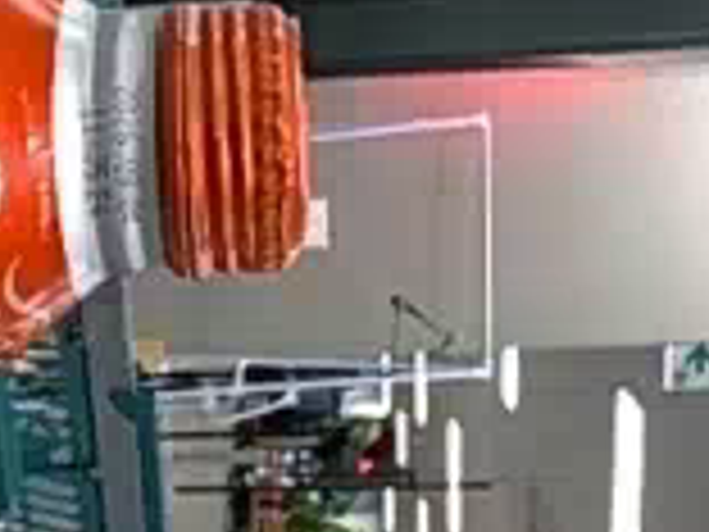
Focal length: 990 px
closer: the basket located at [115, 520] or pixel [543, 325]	The basket located at [115, 520].
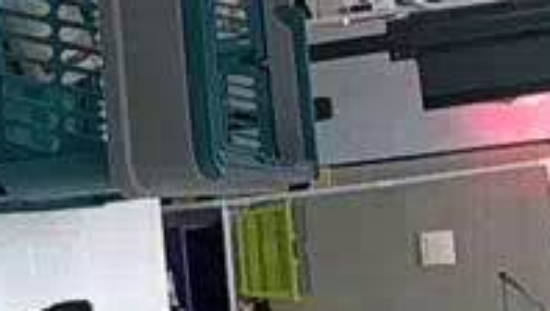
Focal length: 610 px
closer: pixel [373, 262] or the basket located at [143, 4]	The basket located at [143, 4].
